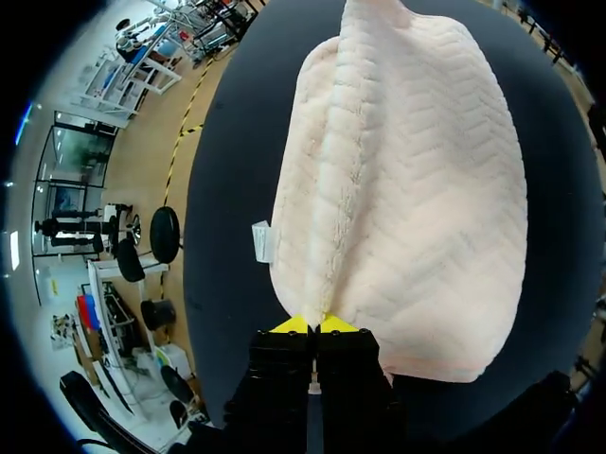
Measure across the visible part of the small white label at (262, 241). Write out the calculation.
Real size ≈ 3.8 cm
Endpoints: (260, 222), (265, 263)
Size in the image = sqrt((265 - 260)^2 + (263 - 222)^2) = 41 px
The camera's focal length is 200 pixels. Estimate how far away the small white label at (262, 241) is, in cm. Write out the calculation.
Depth = focal length * real size / size in the image = 200 * 3.8 / 41 = 18.5 cm
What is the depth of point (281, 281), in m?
0.170
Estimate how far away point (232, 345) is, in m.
0.198
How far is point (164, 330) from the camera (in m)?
1.337
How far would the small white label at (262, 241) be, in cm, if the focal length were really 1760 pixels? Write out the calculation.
Depth = focal length * real size / size in the image = 1760 * 3.8 / 41 = 163.1 cm
